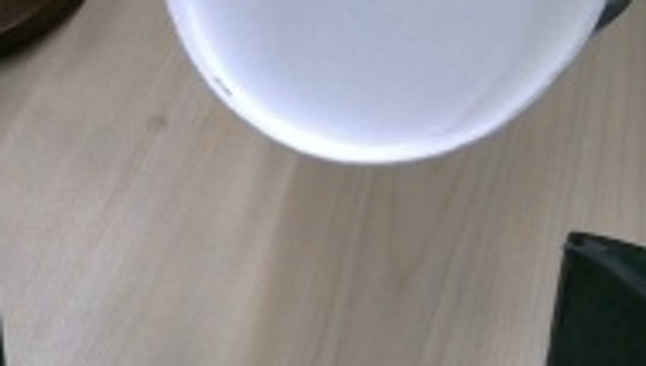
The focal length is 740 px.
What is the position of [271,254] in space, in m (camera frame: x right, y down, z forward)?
(-0.014, 0.020, 0.201)

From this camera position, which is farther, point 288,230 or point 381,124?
point 288,230

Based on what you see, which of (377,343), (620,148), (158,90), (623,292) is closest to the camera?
(623,292)

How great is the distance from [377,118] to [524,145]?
6.06 inches

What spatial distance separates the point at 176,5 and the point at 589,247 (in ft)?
0.195

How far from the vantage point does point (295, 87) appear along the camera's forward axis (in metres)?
0.098

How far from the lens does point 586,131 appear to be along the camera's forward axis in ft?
0.819

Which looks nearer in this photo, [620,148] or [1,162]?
[1,162]

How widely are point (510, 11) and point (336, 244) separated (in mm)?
123

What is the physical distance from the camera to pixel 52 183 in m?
0.196

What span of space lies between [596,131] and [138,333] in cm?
15.8

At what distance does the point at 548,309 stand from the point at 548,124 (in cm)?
6.4

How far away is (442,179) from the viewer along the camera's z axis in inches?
8.95

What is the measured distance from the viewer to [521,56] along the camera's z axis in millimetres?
92

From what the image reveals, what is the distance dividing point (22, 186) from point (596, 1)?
15.4 cm

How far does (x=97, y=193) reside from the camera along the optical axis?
198 millimetres

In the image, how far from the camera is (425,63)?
9.4 centimetres

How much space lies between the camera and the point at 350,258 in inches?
8.11

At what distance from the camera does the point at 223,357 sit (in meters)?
0.183

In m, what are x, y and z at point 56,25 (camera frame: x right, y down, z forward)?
(-0.083, -0.049, 0.224)

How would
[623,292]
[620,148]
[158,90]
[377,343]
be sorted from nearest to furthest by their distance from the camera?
[623,292] → [377,343] → [158,90] → [620,148]

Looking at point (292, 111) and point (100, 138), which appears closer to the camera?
point (292, 111)

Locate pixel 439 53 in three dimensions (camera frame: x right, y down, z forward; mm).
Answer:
(13, -15, 94)
